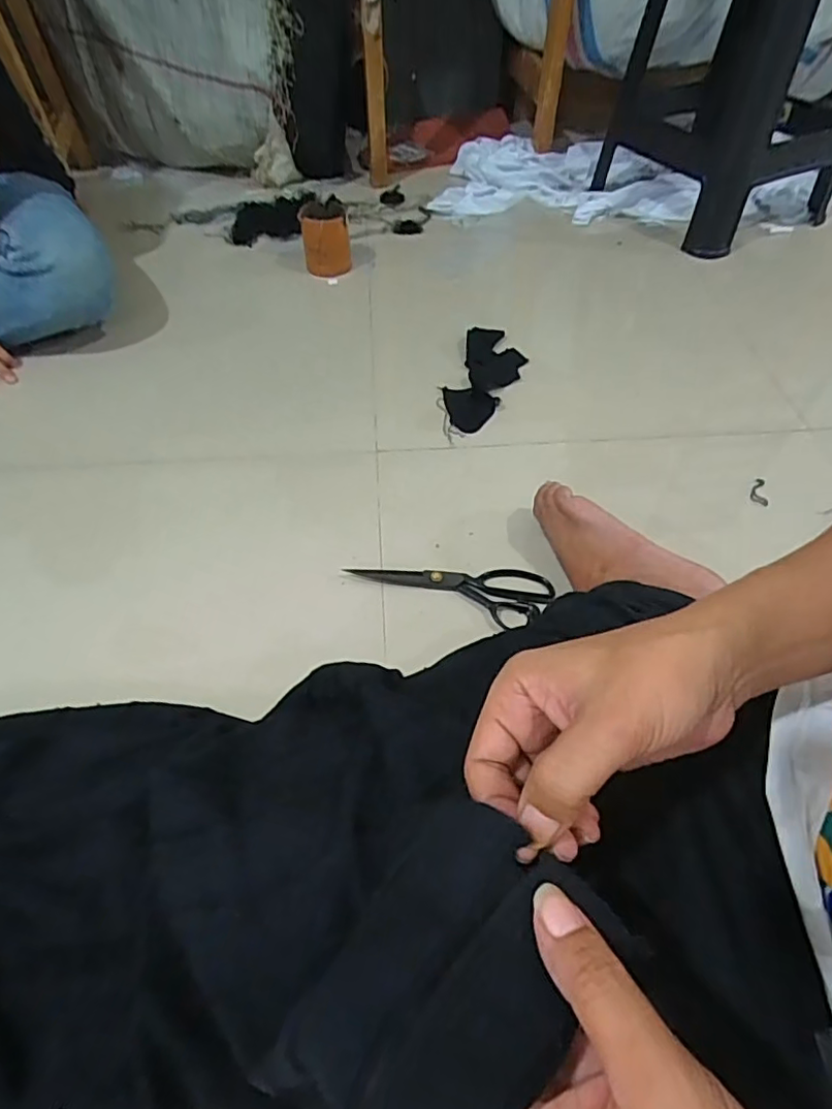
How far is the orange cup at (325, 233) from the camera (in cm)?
103.2
